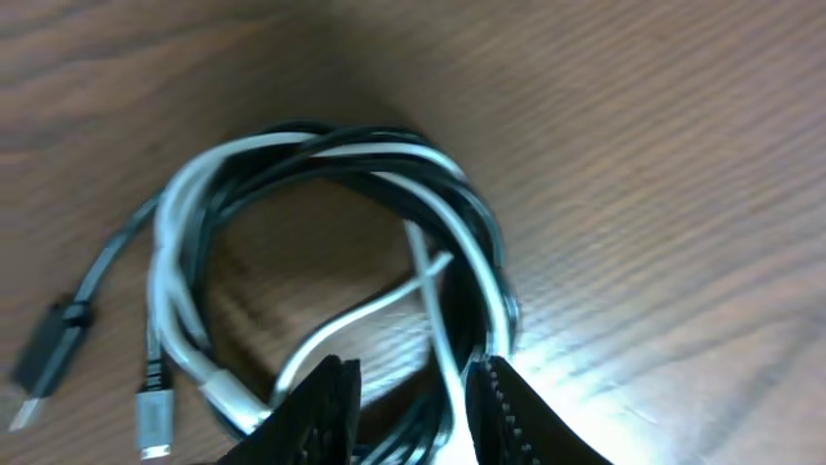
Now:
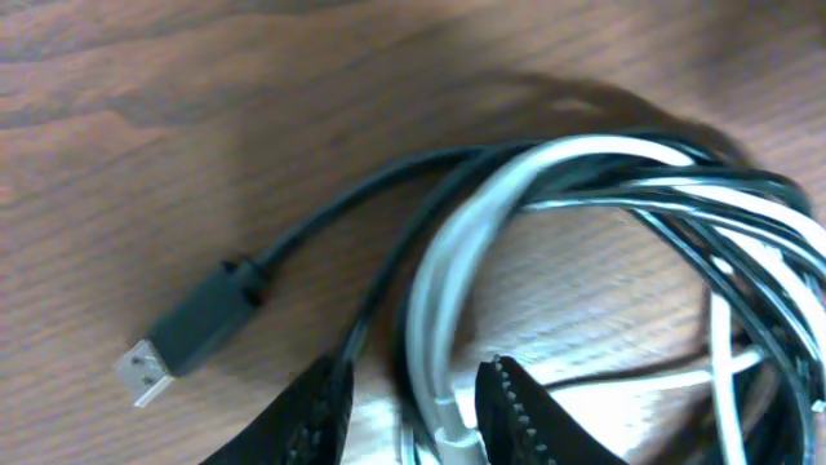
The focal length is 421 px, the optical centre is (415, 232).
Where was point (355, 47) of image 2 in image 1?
[156, 76]
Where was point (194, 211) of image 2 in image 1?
[50, 215]
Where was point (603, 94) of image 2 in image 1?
[347, 86]
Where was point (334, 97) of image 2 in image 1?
[146, 115]
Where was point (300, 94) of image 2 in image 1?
[120, 117]
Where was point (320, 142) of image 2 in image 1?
[141, 150]
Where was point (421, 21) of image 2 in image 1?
[202, 51]
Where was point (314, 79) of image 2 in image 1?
[129, 104]
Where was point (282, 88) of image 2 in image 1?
[105, 114]
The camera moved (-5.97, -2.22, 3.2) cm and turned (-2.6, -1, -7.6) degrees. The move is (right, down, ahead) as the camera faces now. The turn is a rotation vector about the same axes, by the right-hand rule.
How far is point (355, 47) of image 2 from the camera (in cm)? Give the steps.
Match in image 1: (156, 76)
Lens distortion: small
Corrected for the turn = (156, 76) rotated by (2.6, 1, 7.6) degrees = (185, 23)
Shift in x = 185 - 355 = -170 px
Pixels from centre = 185 - 415 = -230 px
Depth = (focal length · move right - pixels from centre · move ahead) / shift = (421 · (-5.97) - (-230) · 3.2) / (-170) = (-2513.37 - (-736)) / (-170) = -1777.37 / (-170) = 10.5 cm
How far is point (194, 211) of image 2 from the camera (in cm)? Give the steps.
Match in image 1: (50, 215)
Lens distortion: small
Corrected for the turn = (50, 215) rotated by (2.6, 1, 7.6) degrees = (67, 149)
Shift in x = 67 - 194 = -127 px
Pixels from centre = 67 - 415 = -348 px
Depth = (focal length · move right - pixels from centre · move ahead) / shift = (421 · (-5.97) - (-348) · 3.2) / (-127) = (-2513.37 - (-1113.6)) / (-127) = -1399.77 / (-127) = 11.0 cm
